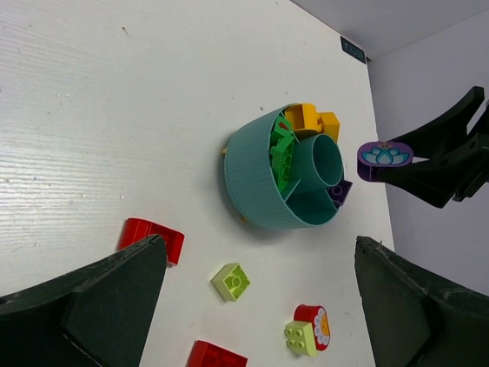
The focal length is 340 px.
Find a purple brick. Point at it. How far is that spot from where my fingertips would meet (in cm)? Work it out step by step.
Where the fingertips would meet: pixel (259, 243), depth ≈ 14.9 cm
Purple brick: pixel (341, 192), depth ≈ 43.9 cm
Ahead = object depth - fingertip depth = 43.9 - 14.9 = 29.0 cm
Right of the fingertips ≈ 9.6 cm
Down from the fingertips ≈ -3.3 cm
Total distance = √(ahead² + right² + down²) = √(29.0² + 9.6² + (-3.3)²) = 30.7 cm
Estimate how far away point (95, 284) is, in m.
0.091
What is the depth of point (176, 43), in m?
0.405
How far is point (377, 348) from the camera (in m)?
0.117
